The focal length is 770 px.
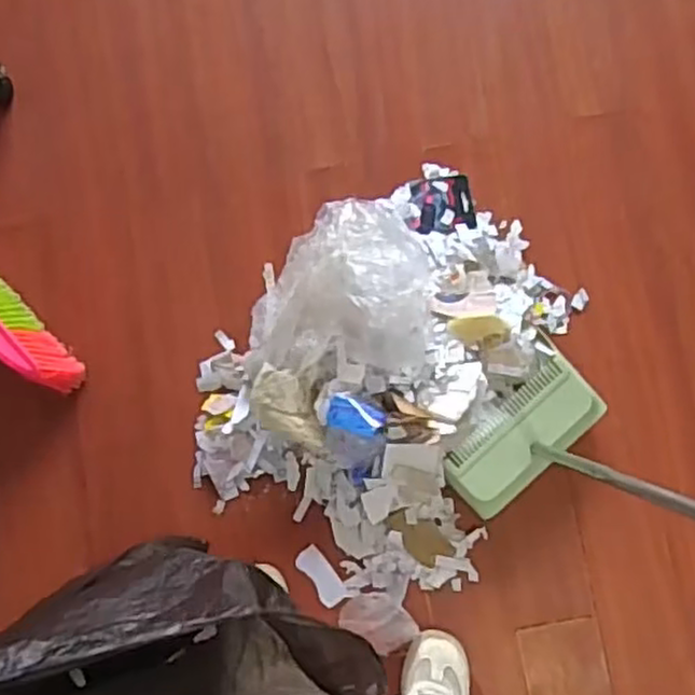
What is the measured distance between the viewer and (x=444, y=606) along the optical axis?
1.184 m

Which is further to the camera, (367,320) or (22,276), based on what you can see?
(22,276)

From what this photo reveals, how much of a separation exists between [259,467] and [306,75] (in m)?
0.645

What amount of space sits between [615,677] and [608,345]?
50.1 centimetres

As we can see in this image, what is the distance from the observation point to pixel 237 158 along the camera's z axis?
1278 mm

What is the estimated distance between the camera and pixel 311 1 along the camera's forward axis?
4.254 feet

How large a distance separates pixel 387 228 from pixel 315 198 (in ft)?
0.532

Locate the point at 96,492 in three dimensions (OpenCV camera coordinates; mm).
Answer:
(-401, 232, 1229)

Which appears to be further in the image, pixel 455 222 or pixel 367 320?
pixel 455 222

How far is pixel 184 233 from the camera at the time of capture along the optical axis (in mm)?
1270

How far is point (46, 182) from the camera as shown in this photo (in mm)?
1289

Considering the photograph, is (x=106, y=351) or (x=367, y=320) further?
(x=106, y=351)

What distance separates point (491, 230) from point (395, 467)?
1.344 feet

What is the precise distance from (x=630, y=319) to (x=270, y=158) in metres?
0.633

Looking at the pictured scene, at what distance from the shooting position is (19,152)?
129.2 cm

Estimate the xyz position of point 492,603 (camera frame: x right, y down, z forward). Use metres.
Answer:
(0.223, 0.393, 1.185)

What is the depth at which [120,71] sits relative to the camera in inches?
51.76

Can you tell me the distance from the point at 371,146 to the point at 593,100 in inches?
14.52

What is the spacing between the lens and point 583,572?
117.9 cm

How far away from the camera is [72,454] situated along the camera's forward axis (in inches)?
48.82

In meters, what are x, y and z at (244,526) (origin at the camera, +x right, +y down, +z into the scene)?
(-0.162, 0.280, 1.207)
